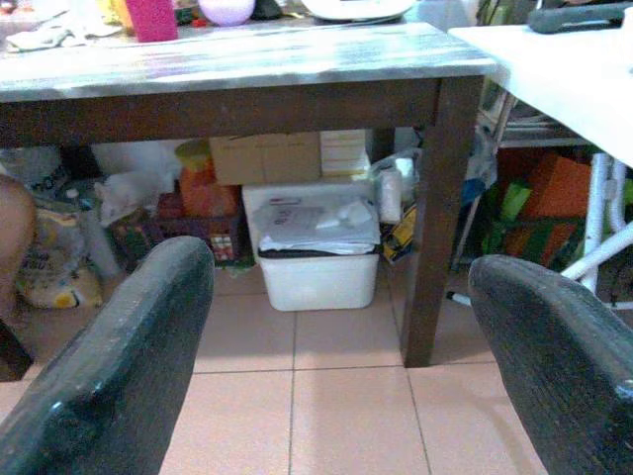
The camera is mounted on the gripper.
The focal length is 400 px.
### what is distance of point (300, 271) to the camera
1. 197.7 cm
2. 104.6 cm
2

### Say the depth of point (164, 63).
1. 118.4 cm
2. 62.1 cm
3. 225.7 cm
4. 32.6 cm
2

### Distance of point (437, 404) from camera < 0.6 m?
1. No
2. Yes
1

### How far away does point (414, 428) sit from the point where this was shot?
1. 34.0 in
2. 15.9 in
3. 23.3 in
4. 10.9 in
1

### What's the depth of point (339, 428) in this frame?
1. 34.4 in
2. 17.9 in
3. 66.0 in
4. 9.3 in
1

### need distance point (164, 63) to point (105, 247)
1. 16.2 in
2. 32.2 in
2

